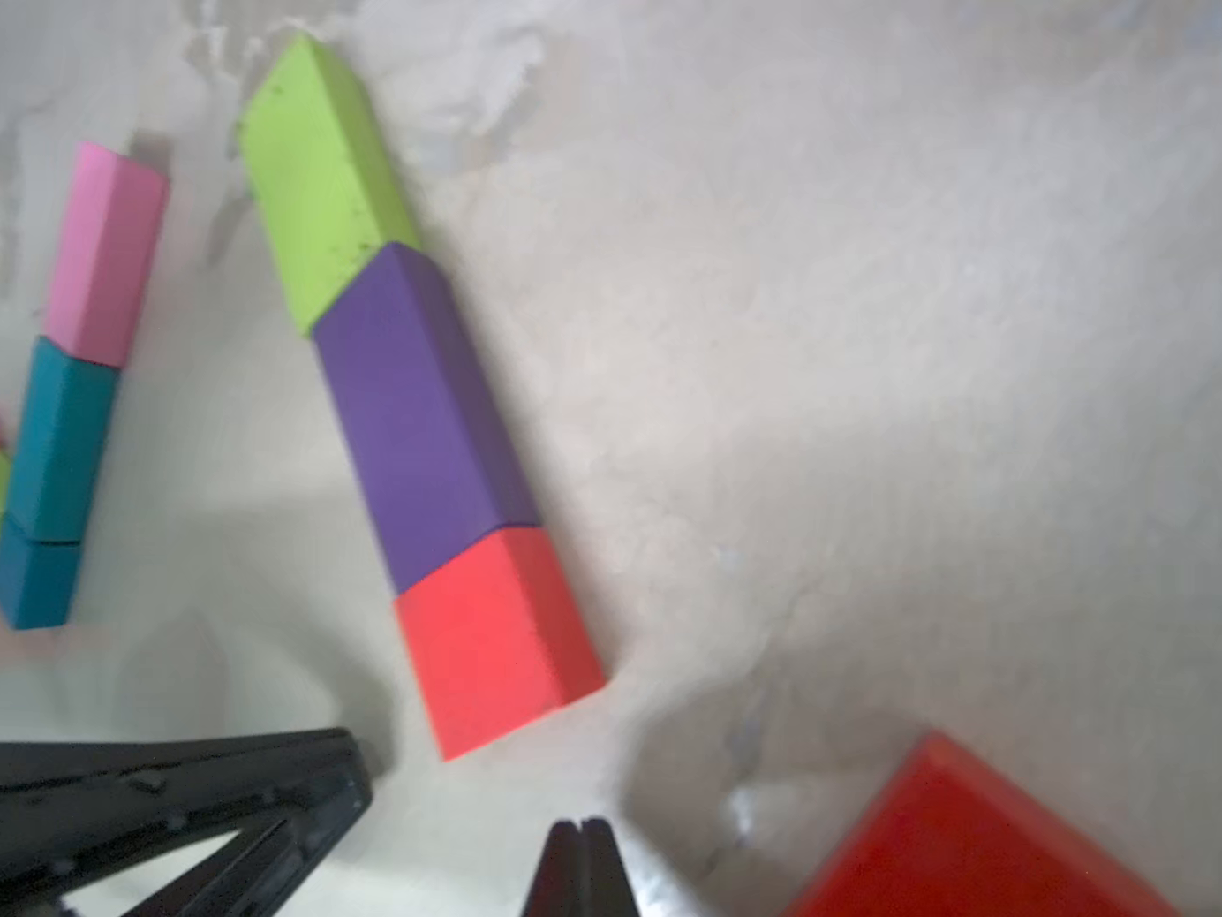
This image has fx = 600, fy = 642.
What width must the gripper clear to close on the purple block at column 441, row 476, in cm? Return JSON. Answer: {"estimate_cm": 2.9}
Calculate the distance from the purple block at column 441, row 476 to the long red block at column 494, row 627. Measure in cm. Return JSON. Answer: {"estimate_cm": 2.6}
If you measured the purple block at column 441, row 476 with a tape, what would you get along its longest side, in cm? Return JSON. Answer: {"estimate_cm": 5.6}
